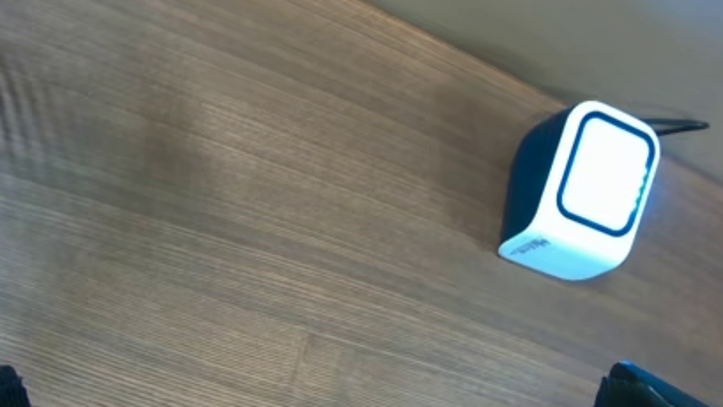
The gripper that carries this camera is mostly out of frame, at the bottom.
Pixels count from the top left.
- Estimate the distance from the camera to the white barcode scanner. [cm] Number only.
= 42.7
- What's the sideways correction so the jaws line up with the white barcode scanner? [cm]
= right by 20.2
